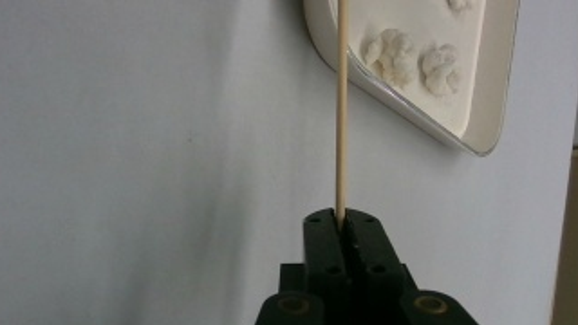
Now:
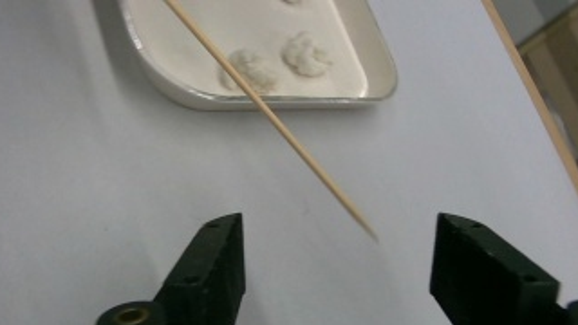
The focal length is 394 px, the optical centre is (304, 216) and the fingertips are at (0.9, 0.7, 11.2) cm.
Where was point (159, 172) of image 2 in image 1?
[264, 109]
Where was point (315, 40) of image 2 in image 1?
[457, 61]
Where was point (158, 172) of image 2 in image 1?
[263, 108]
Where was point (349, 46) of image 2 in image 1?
[471, 81]
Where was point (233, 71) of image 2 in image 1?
[382, 49]
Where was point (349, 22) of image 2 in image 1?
[485, 59]
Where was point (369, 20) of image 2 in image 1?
[504, 70]
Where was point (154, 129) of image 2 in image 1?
[281, 60]
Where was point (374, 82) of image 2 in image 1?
[473, 130]
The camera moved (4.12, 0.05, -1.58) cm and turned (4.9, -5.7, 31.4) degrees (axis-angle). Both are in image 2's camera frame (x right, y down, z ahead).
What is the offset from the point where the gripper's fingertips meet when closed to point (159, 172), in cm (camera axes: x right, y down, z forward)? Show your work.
In image 1: (264, 109)
Lens distortion: small
Corrected for the turn = (264, 109) rotated by (-4.9, 5.7, -31.4) degrees = (262, 169)
Parallax in x = 262 - 159 = 103 px
Pixels from centre = 262 - 304 = -42 px
Depth = (focal length * move right - pixels from centre * move ahead) / parallax = (394 * 4.12 - (-42) * (-1.58)) / 103 = (1623.28 - 66.36) / 103 = 1556.92 / 103 = 15.1 cm
Right of the camera = (x - centre x) * depth / focal length = (159 - 304) * 15.1 / 394 = -5.6 cm
Down from the camera = (y - centre y) * depth / focal length = (172 - 216) * 15.1 / 394 = -1.7 cm
From the fingertips = (right, down, depth) - fingertips = (-5.6, -1.7, 15.1) - (0.9, 0.7, 11.2) = (-6.5, -2.4, 3.9) cm
Is that point where the fingertips would close? no
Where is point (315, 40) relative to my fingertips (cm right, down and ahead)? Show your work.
In image 1: (457, 61)
Lens distortion: small
Corrected for the turn = (457, 61) rotated by (-4.9, 5.7, -31.4) degrees = (400, 27)
Parallax in x = 400 - 315 = 85 px
Pixels from centre = 400 - 304 = 96 px
Depth = (focal length * move right - pixels from centre * move ahead) / parallax = (394 * 4.12 - 96 * (-1.58)) / 85 = (1623.28 - (-151.68)) / 85 = 1774.96 / 85 = 20.9 cm
Right of the camera = (x - centre x) * depth / focal length = (315 - 304) * 20.9 / 394 = 0.6 cm
Down from the camera = (y - centre y) * depth / focal length = (40 - 216) * 20.9 / 394 = -9.3 cm
From the fingertips = (right, down, depth) - fingertips = (0.6, -9.3, 20.9) - (0.9, 0.7, 11.2) = (-0.3, -10.0, 9.7) cm
Is that point where the fingertips would close? no
